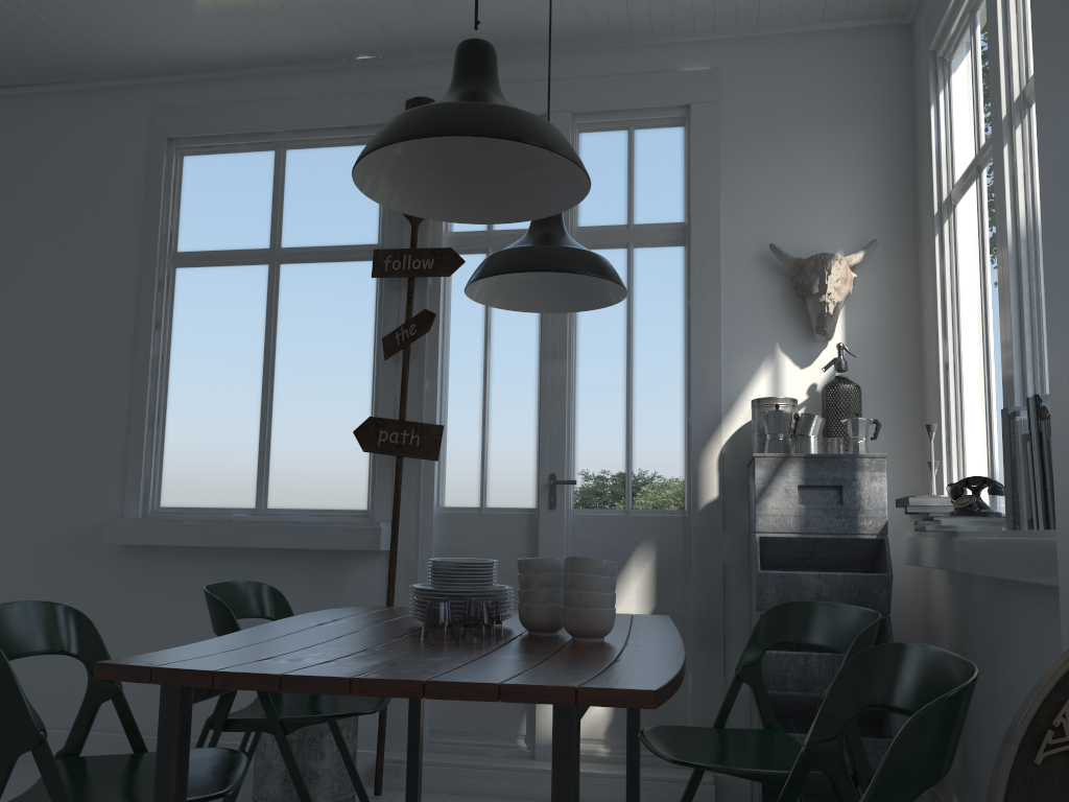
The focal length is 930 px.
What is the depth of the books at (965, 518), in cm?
321.1
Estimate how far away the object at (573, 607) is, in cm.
247.6
